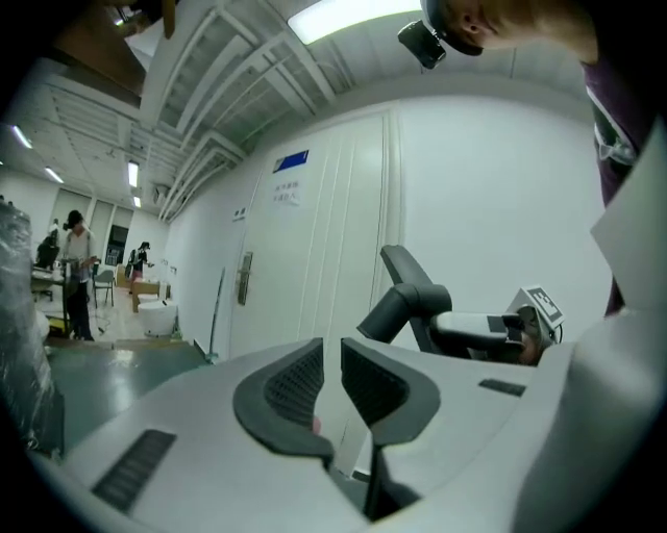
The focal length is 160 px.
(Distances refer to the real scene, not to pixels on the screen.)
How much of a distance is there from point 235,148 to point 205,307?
67.05 inches

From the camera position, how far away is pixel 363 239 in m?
0.65

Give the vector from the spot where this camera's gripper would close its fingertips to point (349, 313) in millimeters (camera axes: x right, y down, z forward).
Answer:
(60, 147, 519)

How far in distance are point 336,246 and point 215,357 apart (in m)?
1.48

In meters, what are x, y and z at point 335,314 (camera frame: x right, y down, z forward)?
(0.009, 0.213, 0.654)

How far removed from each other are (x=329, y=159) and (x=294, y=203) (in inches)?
12.91

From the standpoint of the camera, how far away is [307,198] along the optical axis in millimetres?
822

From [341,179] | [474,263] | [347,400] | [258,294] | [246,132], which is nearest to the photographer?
[474,263]

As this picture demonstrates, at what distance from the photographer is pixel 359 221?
675 millimetres

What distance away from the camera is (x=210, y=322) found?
122.7 cm

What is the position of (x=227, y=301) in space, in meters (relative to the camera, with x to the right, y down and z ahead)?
(-0.823, 0.284, 1.086)

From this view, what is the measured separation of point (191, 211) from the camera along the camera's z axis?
2.23m

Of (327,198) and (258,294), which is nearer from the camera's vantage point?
(327,198)

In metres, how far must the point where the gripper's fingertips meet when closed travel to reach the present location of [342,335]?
0.57

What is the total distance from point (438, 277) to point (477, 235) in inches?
8.82

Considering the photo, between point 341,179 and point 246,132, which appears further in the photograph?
point 246,132

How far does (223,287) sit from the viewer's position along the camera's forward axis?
1150 millimetres

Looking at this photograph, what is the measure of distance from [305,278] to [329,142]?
0.84 m

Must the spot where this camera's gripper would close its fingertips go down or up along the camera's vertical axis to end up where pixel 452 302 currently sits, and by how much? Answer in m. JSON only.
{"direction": "down", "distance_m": 0.078}

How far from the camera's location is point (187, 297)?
1.68 meters

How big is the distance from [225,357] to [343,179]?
1.54m

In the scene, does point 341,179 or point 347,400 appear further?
point 341,179

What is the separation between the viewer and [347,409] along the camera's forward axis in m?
0.55

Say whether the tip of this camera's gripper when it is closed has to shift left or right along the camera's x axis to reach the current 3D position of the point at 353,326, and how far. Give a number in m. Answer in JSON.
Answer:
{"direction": "right", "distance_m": 0.077}

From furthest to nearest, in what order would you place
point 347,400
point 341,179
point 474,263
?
point 341,179, point 347,400, point 474,263

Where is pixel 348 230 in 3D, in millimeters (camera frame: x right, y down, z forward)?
(69, -155, 689)

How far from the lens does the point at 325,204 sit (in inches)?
30.12
